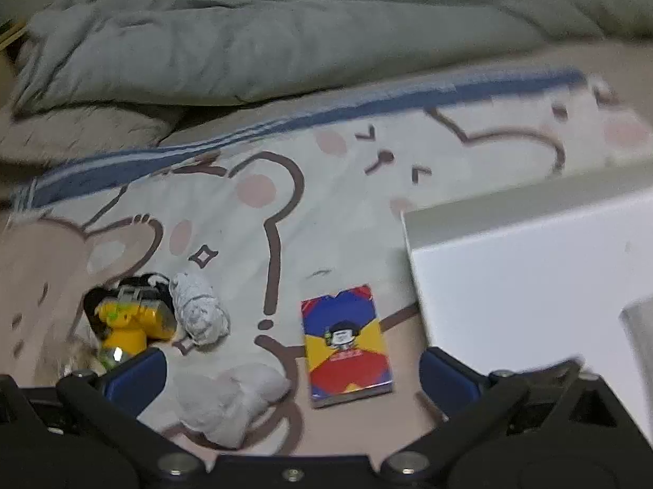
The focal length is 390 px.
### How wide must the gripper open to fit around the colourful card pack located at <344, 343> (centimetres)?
6.0 centimetres

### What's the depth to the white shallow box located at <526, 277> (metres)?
0.291 metres

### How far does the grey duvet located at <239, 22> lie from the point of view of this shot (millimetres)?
595 millimetres

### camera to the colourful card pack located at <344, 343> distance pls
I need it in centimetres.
29.1 centimetres

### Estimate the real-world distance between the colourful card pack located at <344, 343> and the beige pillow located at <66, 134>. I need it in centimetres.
56.5 centimetres

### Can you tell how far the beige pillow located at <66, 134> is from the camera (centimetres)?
55.5 centimetres

